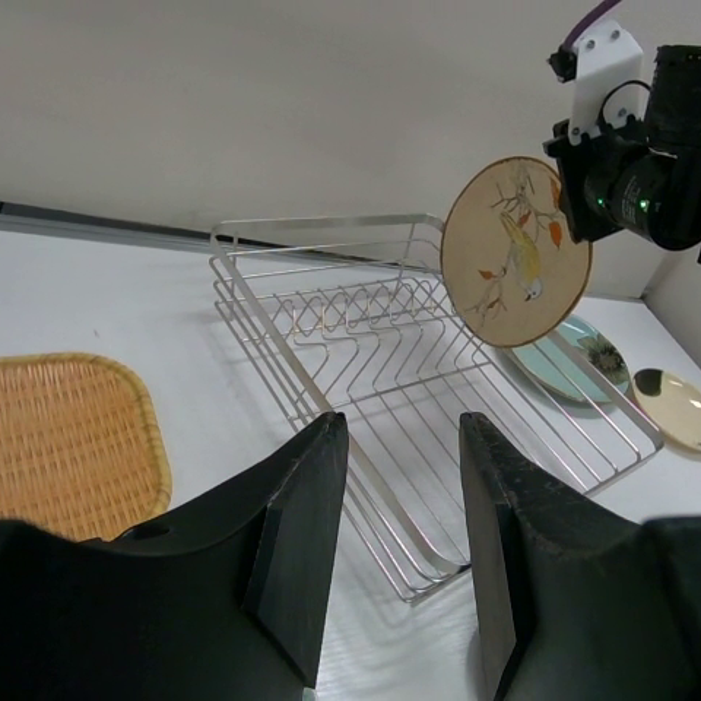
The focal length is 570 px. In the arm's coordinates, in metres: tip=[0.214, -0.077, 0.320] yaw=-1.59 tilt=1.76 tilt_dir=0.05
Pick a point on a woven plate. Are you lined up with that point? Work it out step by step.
Woven plate: pixel (57, 444)
Spot straight below the gripper: below the image
Error right in the image: about -0.180 m
Error up in the image: about 0.184 m
Image right, in the arm's axes = (cos(yaw), sin(yaw)) = (cos(-1.59), sin(-1.59)) = (-0.019, -1.000)
Image up, in the arm's axes = (-sin(yaw), cos(yaw)) = (1.000, -0.019)
Move = error right * image right + error up * image up = -0.180 * (-0.019, -1.000) + 0.184 * (1.000, -0.019) = (0.187, 0.177) m
Goal = tip + move = (0.214, -0.077) + (0.187, 0.177) = (0.401, 0.100) m
Distance to move = sqrt(0.187^2 + 0.177^2) = 0.257 m
Lined up (within 0.02 m)? 0.257 >= 0.02, so no
